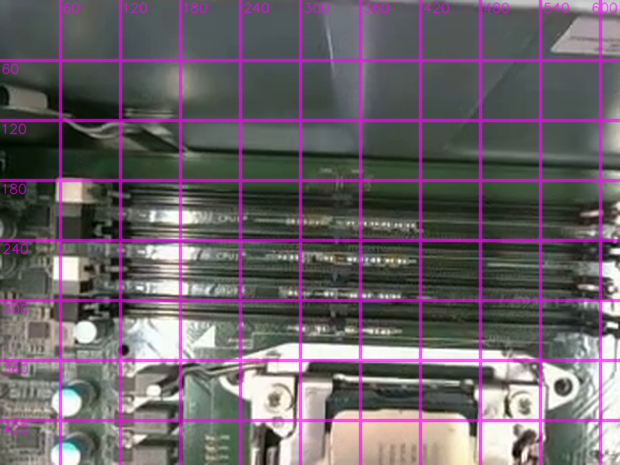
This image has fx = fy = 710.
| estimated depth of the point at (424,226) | 0.20 metres |
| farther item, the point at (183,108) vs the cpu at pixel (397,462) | the cpu at pixel (397,462) |
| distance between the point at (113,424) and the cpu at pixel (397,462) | 0.08 metres |
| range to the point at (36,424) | 0.21 metres |
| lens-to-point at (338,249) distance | 0.20 metres |
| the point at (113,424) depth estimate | 0.21 metres |
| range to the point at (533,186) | 0.20 metres |
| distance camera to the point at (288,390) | 0.20 metres |
